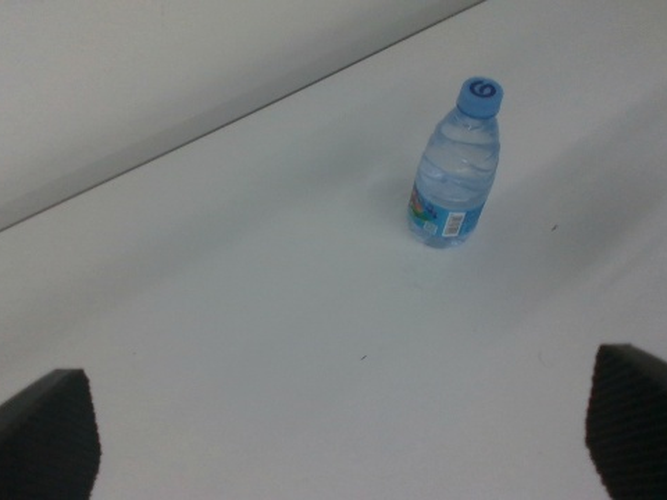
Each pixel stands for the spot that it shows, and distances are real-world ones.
> how far apart pixel 507,85 and pixel 574,382
roughly 34.8 cm
> How much is the distance from pixel 46,95 to pixel 613,406?
roughly 57.8 cm
> Estimate the distance from the camera to pixel 655,459.
roughly 9.8 cm
> Pick the farther one: pixel 439,349 or pixel 507,85.
pixel 507,85
> So how far away from us is pixel 46,95 in this picture?
roughly 56.9 cm
> How distant is pixel 655,459 from pixel 439,349?
roughly 42.3 cm
